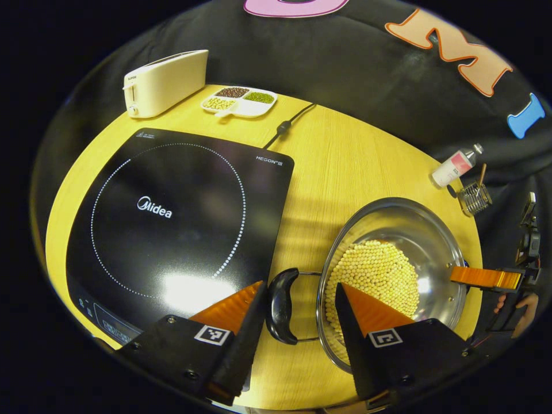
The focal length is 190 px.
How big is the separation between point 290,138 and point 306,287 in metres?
0.271

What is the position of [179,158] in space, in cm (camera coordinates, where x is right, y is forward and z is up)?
(-11.8, 19.3, 6.5)

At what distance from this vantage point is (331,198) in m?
0.259

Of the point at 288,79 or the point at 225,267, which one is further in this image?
the point at 288,79

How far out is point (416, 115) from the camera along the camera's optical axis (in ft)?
0.990

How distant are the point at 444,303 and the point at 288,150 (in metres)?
0.385

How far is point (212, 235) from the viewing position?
0.161 metres

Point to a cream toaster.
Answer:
(164, 83)

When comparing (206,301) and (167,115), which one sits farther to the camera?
(167,115)

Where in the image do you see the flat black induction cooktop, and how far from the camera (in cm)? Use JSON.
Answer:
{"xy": [172, 224], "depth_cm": 15.5}

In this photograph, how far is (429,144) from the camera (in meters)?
0.365

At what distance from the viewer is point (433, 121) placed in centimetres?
28.9

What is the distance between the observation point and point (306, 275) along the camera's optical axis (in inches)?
7.82

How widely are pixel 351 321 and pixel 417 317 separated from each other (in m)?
0.202

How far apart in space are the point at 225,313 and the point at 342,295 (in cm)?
8.8

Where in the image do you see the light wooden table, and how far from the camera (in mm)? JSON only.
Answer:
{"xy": [333, 167], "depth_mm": 292}

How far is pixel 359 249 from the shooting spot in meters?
0.201

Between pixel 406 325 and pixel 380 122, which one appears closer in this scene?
pixel 406 325

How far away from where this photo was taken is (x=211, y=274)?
144 mm

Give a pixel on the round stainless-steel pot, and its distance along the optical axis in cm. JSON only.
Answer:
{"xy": [429, 241], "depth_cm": 19.4}

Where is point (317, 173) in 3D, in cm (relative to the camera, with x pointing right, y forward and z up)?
(6.3, 27.7, 6.0)
